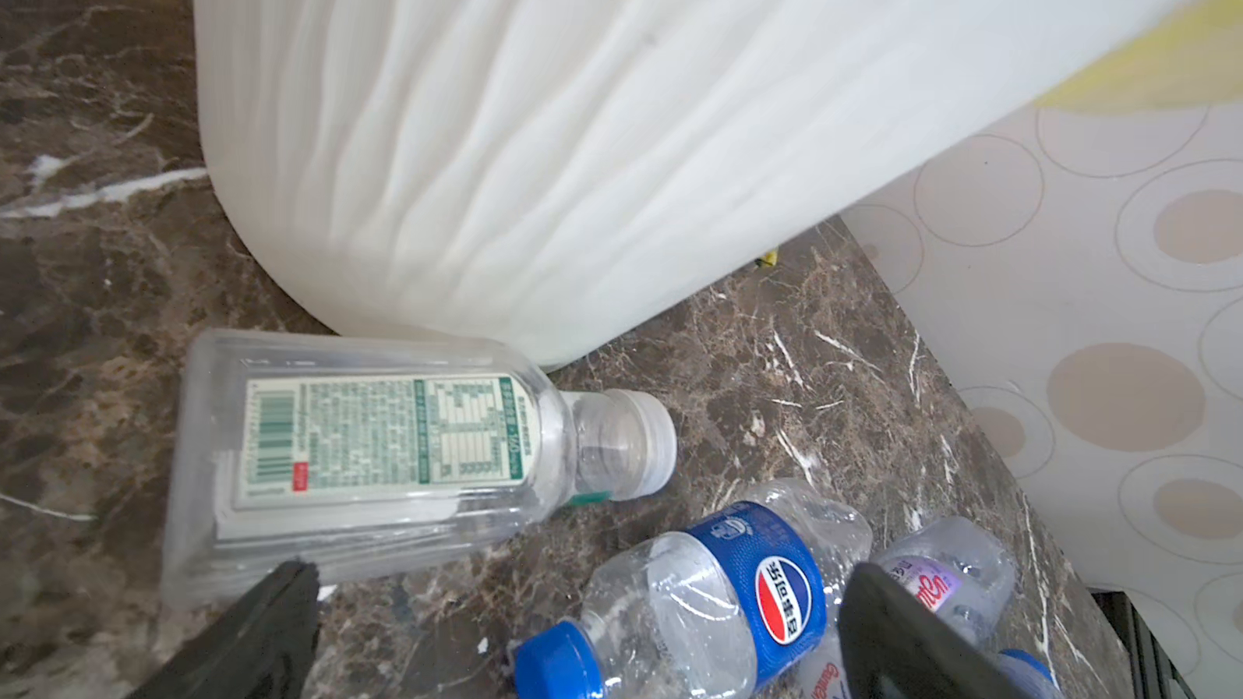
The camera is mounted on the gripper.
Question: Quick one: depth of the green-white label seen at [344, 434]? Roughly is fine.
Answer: It's about 0.13 meters away.

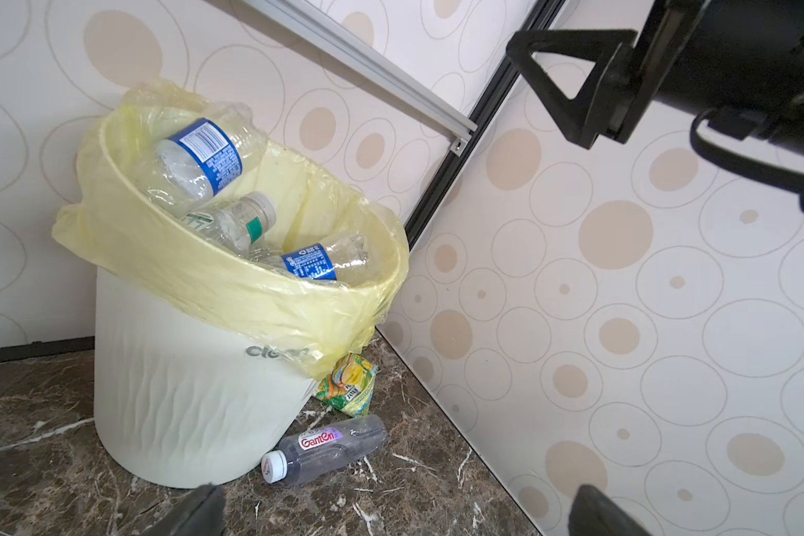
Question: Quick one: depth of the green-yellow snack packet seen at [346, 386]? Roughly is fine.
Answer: It's about 0.58 meters away.

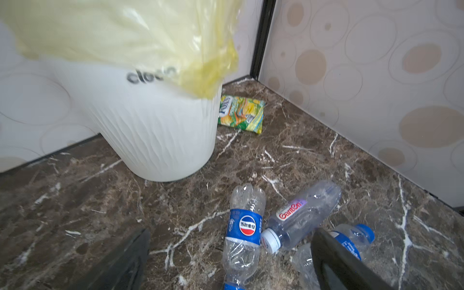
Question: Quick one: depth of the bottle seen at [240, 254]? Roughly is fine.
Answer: It's about 0.24 meters away.

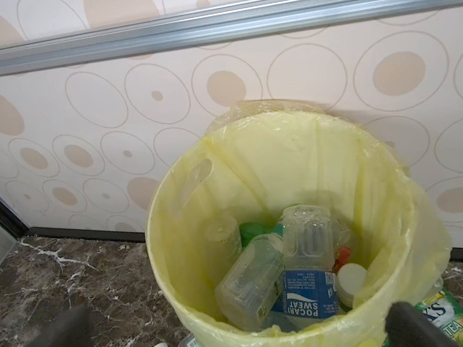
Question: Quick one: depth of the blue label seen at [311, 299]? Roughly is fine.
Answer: It's about 0.34 meters away.

